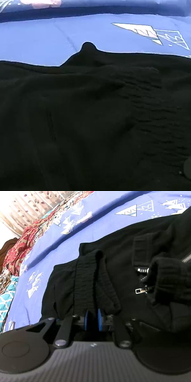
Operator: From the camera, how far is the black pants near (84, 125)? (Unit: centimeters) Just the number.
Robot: 17.4
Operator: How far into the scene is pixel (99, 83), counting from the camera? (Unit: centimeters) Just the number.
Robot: 20.5
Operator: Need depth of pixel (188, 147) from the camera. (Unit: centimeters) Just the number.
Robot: 18.1
